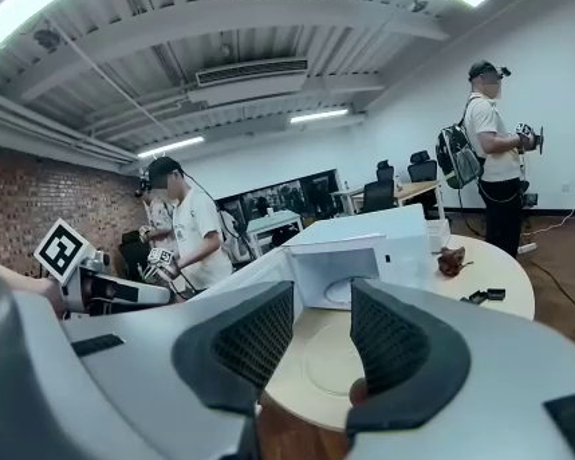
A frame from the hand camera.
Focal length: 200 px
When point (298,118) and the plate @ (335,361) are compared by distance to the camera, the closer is the plate @ (335,361).
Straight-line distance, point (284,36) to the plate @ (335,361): 296 cm.
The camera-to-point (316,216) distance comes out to 450 cm.
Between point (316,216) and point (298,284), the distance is 386 cm.
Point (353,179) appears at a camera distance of 477 cm.
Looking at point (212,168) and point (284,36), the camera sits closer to point (284,36).
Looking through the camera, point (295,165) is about 454 cm away.
